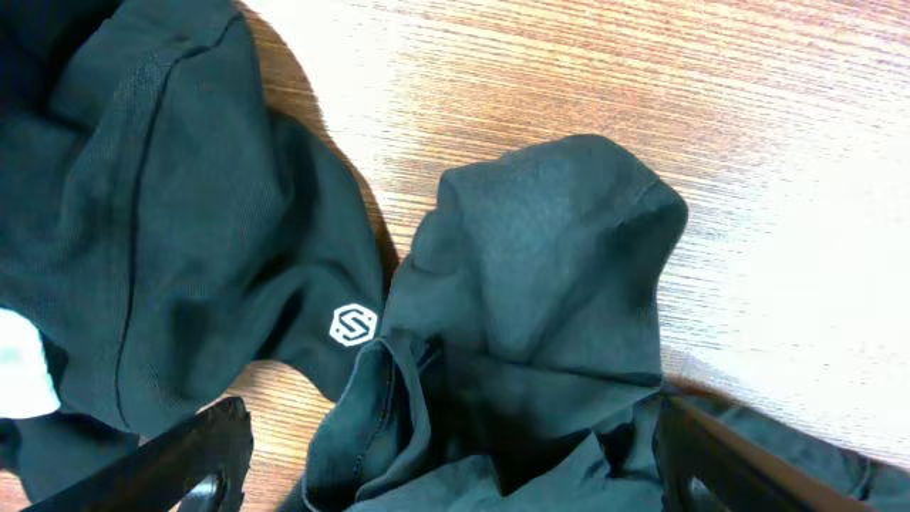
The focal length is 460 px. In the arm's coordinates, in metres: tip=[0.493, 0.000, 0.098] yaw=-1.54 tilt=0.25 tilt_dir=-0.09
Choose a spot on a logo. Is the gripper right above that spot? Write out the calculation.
Logo: pixel (351, 329)
Where the gripper would land: (445, 298)
Error right in the image ≈ -0.036 m
Error up in the image ≈ -0.013 m
Image right, in the arm's axes = (cos(yaw), sin(yaw)) = (cos(-1.54), sin(-1.54)) = (0.031, -1.000)
Image up, in the arm's axes = (-sin(yaw), cos(yaw)) = (1.000, 0.031)
Move = error right × image right + error up × image up = -0.036 × (0.031, -1.000) + (-0.013) × (1.000, 0.031) = (-0.014, 0.036) m
New position = tip + move = (0.493, 0.000) + (-0.014, 0.036) = (0.479, 0.036) m
Length of the move = √((-0.014)² + 0.036²) = 0.039 m
Lined up (within 0.02 m)? 0.039 ≥ 0.02, so no
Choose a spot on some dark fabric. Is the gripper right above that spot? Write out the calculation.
Dark fabric: pixel (188, 242)
Where the gripper would land: (445, 298)
Error right in the image ≈ -0.088 m
Error up in the image ≈ 0.025 m
Image right, in the arm's axes = (cos(yaw), sin(yaw)) = (cos(-1.54), sin(-1.54)) = (0.031, -1.000)
Image up, in the arm's axes = (-sin(yaw), cos(yaw)) = (1.000, 0.031)
Move = error right × image right + error up × image up = -0.088 × (0.031, -1.000) + 0.025 × (1.000, 0.031) = (0.022, 0.089) m
New position = tip + move = (0.493, 0.000) + (0.022, 0.089) = (0.515, 0.089) m
Length of the move = √(0.022² + 0.089²) = 0.092 m
Lined up (within 0.02 m)? 0.092 ≥ 0.02, so no
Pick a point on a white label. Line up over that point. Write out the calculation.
White label: pixel (30, 400)
Where the gripper would land: (445, 298)
Error right in the image ≈ -0.144 m
Error up in the image ≈ -0.031 m
Image right, in the arm's axes = (cos(yaw), sin(yaw)) = (cos(-1.54), sin(-1.54)) = (0.031, -1.000)
Image up, in the arm's axes = (-sin(yaw), cos(yaw)) = (1.000, 0.031)
Move = error right × image right + error up × image up = -0.144 × (0.031, -1.000) + (-0.031) × (1.000, 0.031) = (-0.035, 0.143) m
New position = tip + move = (0.493, 0.000) + (-0.035, 0.143) = (0.458, 0.143) m
Length of the move = √((-0.035)² + 0.143²) = 0.147 m
Lined up before moving (within 0.02 m)? 0.147 ≥ 0.02, so no
